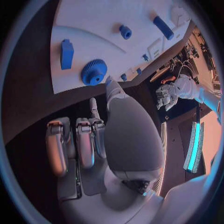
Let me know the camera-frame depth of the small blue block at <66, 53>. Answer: The small blue block at <66, 53> appears at a camera distance of 4.6 centimeters.
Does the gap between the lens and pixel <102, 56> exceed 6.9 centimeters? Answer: yep
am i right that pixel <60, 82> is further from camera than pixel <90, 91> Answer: nope
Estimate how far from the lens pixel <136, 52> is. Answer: In camera coordinates, pixel <136, 52> has a depth of 14.4 centimeters.
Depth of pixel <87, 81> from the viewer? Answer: The distance between the lens and pixel <87, 81> is 12.6 centimeters.
